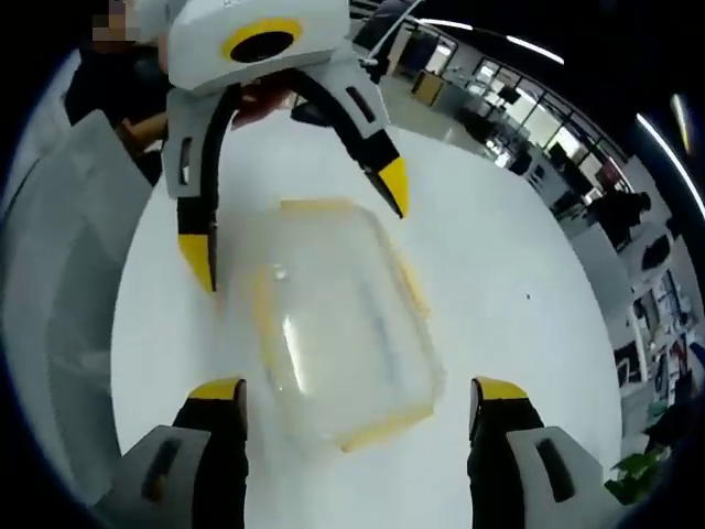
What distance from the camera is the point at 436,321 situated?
251 millimetres

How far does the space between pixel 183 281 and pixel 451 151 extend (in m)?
0.690

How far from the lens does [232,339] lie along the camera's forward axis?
0.178 metres

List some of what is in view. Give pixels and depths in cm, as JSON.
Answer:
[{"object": "container", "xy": [335, 325], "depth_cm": 21.4}, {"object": "bench", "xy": [518, 276], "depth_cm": 35.5}]

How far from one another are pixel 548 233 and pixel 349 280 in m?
0.703

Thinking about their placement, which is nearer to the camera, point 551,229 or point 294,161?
point 294,161

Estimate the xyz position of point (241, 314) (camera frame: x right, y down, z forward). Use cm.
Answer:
(-10.3, 4.0, 19.2)

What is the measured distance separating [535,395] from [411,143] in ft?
1.895

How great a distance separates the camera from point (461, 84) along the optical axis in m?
3.301

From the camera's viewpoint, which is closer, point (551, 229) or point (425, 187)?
point (425, 187)

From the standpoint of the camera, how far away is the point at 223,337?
175 millimetres

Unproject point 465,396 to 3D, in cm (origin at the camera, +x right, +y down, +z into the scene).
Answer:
(12.1, 13.8, 21.0)

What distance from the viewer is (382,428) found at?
0.571 feet

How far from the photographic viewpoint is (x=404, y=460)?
16.0 cm

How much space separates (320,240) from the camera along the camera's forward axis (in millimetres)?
260

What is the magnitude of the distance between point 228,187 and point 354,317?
0.757ft

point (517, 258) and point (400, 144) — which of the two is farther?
point (400, 144)

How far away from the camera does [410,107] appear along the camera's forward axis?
10.097ft
